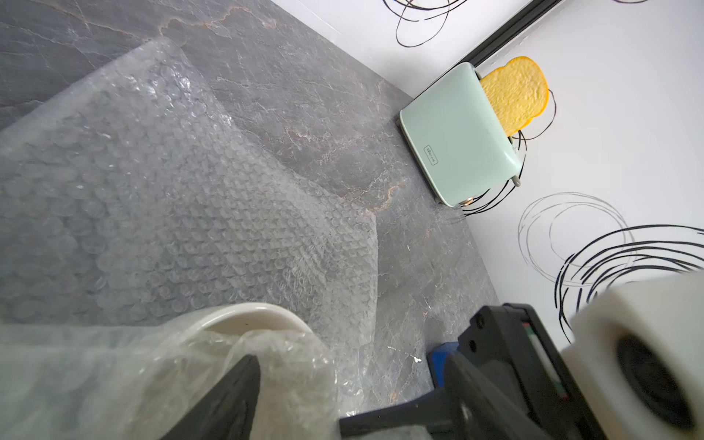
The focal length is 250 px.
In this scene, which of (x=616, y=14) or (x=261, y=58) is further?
(x=616, y=14)

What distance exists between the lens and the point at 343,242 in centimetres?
29.2

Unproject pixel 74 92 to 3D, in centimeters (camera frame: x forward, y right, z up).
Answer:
(15.9, -17.8, 7.9)

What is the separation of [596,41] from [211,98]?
2.393ft

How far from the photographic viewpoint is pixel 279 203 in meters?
0.245

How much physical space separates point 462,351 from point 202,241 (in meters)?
0.193

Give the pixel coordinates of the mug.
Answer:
(252, 318)

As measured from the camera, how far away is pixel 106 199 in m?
0.153

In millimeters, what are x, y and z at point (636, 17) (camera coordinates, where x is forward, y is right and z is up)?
(470, 548, 366)

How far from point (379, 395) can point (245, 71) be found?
1.170ft

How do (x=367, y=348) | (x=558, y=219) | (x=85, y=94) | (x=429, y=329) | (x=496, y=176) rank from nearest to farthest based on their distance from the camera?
(x=85, y=94) → (x=367, y=348) → (x=429, y=329) → (x=496, y=176) → (x=558, y=219)

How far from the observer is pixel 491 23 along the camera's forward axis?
1.839 ft

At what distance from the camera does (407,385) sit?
0.954ft

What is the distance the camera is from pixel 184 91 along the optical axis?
0.214 m

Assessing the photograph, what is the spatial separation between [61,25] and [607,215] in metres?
0.793

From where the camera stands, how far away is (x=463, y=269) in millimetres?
538

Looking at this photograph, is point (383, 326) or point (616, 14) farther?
point (616, 14)

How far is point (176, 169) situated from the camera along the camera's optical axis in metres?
0.187
